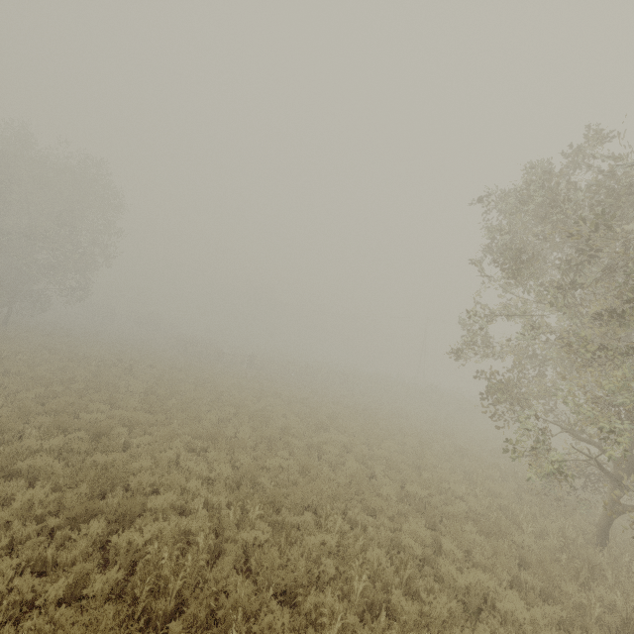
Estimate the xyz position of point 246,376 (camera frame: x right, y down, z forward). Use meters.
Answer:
(-6.21, 5.26, 27.81)

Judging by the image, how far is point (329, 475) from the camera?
10.4 meters

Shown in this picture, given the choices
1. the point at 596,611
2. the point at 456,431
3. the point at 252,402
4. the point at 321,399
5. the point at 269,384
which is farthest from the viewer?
the point at 269,384

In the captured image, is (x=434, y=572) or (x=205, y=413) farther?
(x=205, y=413)

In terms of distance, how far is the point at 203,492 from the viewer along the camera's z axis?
304 inches

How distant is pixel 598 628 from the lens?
5961 millimetres

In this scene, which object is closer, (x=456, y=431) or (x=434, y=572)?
(x=434, y=572)

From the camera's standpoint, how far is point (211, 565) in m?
5.82

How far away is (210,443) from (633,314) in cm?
1092

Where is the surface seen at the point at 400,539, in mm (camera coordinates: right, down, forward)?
(1911, 5078, 7238)

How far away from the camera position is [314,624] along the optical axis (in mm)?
4793

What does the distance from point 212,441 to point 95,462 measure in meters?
3.62

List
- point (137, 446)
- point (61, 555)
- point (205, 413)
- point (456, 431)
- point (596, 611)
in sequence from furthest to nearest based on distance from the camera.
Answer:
point (456, 431) → point (205, 413) → point (137, 446) → point (596, 611) → point (61, 555)

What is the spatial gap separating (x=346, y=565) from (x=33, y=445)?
8.31 metres

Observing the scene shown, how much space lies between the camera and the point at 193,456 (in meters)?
9.48

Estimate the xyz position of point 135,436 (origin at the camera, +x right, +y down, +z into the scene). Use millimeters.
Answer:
(-6003, 3942, 10469)

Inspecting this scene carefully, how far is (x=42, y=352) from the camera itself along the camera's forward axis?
66.9 feet

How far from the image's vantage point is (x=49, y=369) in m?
16.5

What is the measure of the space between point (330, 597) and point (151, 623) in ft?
8.38

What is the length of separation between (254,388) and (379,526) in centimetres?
1477

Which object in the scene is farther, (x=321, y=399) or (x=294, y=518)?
(x=321, y=399)

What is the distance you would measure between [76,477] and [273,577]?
187 inches
